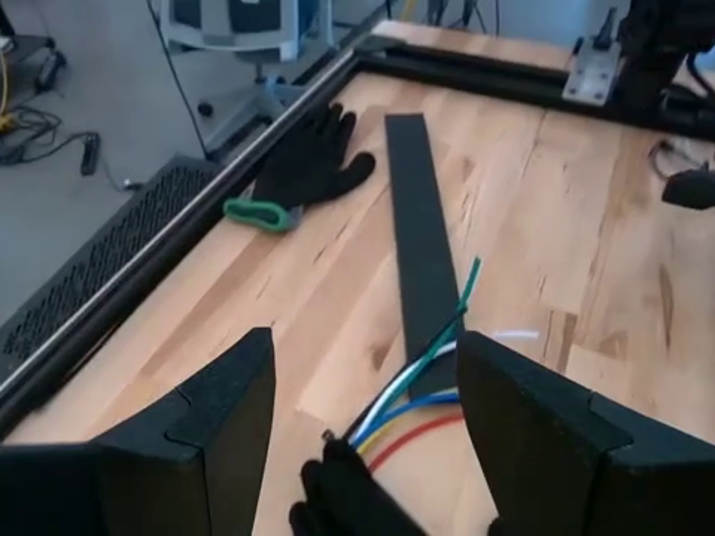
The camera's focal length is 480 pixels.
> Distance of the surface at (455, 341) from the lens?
40.2 cm.
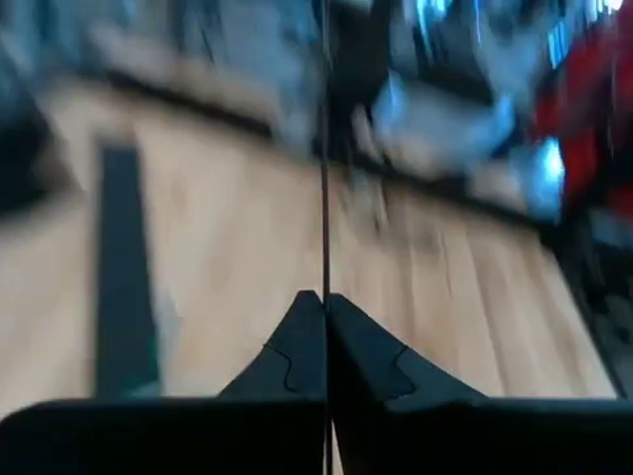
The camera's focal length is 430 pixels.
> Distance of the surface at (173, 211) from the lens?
45.2 cm.
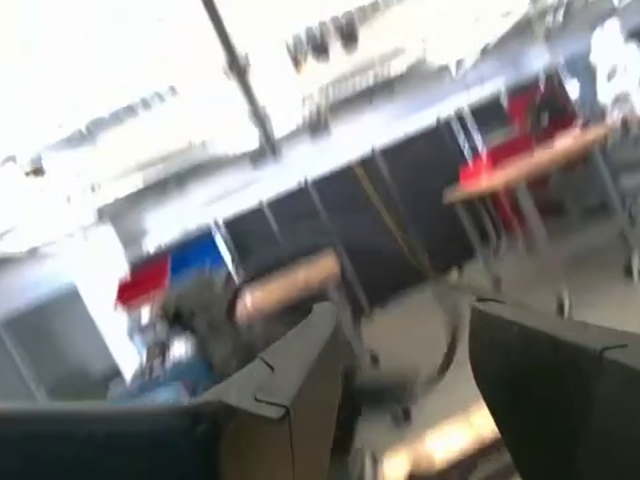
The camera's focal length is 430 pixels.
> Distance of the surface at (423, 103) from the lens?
474.5 cm.
